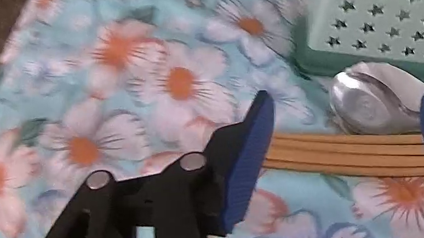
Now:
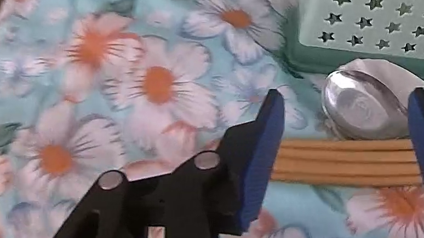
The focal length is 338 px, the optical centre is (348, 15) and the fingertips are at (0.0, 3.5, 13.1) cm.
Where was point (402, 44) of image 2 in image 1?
[403, 48]
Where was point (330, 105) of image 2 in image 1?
[337, 103]
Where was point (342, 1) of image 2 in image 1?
[347, 8]
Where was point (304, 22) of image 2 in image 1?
[312, 30]
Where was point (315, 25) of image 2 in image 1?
[323, 31]
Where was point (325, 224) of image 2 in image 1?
[333, 209]
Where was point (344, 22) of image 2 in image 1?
[349, 28]
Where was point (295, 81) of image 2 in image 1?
[305, 82]
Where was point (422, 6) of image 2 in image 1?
[420, 13]
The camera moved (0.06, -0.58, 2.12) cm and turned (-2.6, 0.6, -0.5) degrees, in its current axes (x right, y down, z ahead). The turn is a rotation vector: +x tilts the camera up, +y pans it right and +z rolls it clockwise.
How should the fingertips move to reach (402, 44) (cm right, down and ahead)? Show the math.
Same point in image 1: (403, 48)
Lens distortion: small
With the camera's turn undone = (403, 48) rotated by (2.6, -0.6, 0.5) degrees = (399, 33)
Parallax in y = 33 - 44 = -11 px
Pixels from centre = 33 - 15 = 18 px
Depth = (focal length * move down - pixels from centre * move ahead) / parallax = (338 * (-0.58) - 18 * 2.12) / (-11) = (-196.04 - 38.16) / (-11) = -234.2 / (-11) = 21.3 cm
Right of the camera = (x - centre x) * depth / focal length = (402 - 348) * 21.3 / 338 = 3.4 cm
Down from the camera = (y - centre y) * depth / focal length = (44 - 15) * 21.3 / 338 = 1.8 cm
Offset = (right, down, depth) - fingertips = (3.4, 1.8, 21.3) - (0.0, 3.5, 13.1) = (3.4, -1.7, 8.2) cm
Between the fingers? no
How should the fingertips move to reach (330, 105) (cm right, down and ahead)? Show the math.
Same point in image 1: (337, 103)
Lens distortion: small
With the camera's turn undone = (337, 103) rotated by (2.6, -0.6, 0.5) degrees = (333, 87)
Parallax in y = 87 - 105 = -18 px
Pixels from centre = 87 - 15 = 72 px
Depth = (focal length * move down - pixels from centre * move ahead) / parallax = (338 * (-0.58) - 72 * 2.12) / (-18) = (-196.04 - 152.64) / (-18) = -348.68 / (-18) = 19.4 cm
Right of the camera ≈ -1.1 cm
Down from the camera ≈ 5.3 cm
Offset = (right, down, depth) - fingertips = (-1.1, 5.3, 19.4) - (0.0, 3.5, 13.1) = (-1.1, 1.8, 6.3) cm
Between the fingers? no
